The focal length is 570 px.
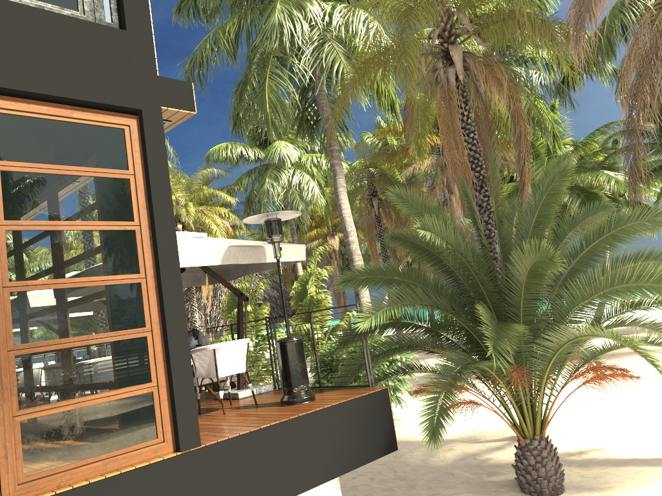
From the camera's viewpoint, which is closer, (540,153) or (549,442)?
(549,442)

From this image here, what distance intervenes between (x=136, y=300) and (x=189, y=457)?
4.48 feet

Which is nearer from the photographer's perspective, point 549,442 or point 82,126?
point 82,126

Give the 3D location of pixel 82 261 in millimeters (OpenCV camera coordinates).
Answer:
(-1950, 195, 4497)

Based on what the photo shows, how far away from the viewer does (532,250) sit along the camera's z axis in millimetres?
6463

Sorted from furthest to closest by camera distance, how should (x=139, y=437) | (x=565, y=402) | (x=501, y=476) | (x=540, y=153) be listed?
(x=540, y=153) → (x=565, y=402) → (x=501, y=476) → (x=139, y=437)

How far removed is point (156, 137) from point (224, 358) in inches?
105

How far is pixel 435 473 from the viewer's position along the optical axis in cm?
891

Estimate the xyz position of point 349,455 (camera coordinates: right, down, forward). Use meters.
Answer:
(0.19, 2.28, 5.96)

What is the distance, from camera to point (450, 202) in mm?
21771

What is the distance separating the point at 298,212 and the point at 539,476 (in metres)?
4.74

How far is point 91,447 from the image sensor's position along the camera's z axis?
14.0 feet

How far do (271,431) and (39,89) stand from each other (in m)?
3.52

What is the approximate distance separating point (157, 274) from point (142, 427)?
124 centimetres

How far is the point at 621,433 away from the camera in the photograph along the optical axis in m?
9.46

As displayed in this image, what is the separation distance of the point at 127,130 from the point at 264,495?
345 cm

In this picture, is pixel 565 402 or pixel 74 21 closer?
pixel 74 21

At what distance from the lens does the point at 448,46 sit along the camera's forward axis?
34.7ft

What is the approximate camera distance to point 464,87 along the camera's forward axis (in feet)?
35.3

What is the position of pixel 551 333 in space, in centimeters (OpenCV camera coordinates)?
(266, 116, 691)

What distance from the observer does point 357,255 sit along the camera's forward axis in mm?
15101

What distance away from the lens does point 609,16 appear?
17544 millimetres

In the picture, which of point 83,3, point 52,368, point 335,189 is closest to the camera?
point 52,368
